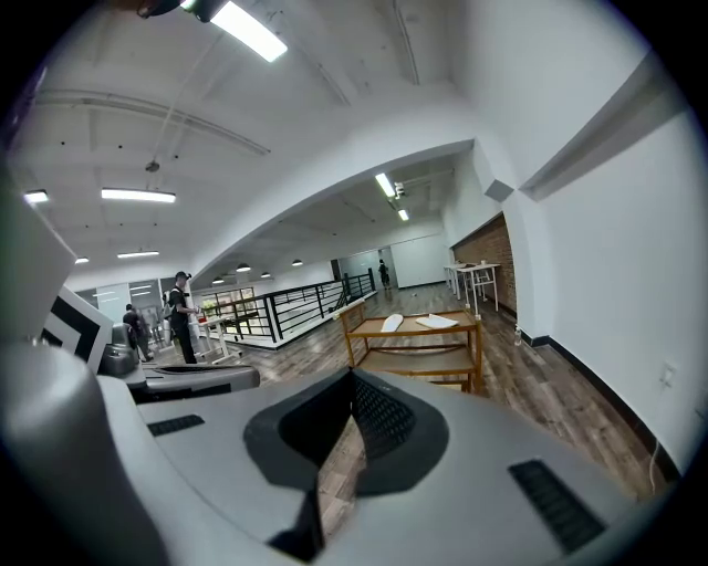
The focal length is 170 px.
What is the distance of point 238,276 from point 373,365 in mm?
6382

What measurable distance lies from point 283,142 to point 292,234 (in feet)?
11.706

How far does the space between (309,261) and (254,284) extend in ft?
7.107

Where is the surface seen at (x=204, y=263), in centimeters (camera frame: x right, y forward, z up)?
(-405.5, 367.1, 63.8)

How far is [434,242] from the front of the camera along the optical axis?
5.284m

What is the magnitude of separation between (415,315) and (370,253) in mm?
4673

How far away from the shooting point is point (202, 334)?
4.353 m

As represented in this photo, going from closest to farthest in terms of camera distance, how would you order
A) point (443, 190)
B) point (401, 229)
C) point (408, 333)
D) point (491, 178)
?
point (408, 333), point (491, 178), point (443, 190), point (401, 229)

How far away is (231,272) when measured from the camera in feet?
17.189

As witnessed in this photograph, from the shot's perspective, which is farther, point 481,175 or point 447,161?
point 447,161

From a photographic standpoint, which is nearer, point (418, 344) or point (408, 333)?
point (408, 333)

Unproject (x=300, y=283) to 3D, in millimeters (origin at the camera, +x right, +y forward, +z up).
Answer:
(-1704, 5332, 109)

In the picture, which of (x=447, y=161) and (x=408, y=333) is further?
(x=447, y=161)

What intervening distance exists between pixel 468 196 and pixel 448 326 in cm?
306.7

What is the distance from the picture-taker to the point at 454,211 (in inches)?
149.03

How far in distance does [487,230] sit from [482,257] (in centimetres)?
67.7

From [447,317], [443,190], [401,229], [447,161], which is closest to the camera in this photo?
[447,317]

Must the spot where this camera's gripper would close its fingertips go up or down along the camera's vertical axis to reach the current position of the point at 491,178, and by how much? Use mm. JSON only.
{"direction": "up", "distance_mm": 1071}

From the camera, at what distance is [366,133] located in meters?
1.564

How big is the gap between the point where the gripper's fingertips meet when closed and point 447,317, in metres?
0.911

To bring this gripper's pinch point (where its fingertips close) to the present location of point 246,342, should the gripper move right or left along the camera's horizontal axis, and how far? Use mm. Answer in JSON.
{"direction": "left", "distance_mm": 2256}

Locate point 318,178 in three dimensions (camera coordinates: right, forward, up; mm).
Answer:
(-444, 1918, 1404)

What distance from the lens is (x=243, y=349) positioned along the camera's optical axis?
113.86 inches

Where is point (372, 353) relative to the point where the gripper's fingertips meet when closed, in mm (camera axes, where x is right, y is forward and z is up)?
(142, 981, -398)

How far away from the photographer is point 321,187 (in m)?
1.913

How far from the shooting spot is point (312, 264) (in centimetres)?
537.6

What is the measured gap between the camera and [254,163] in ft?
7.590
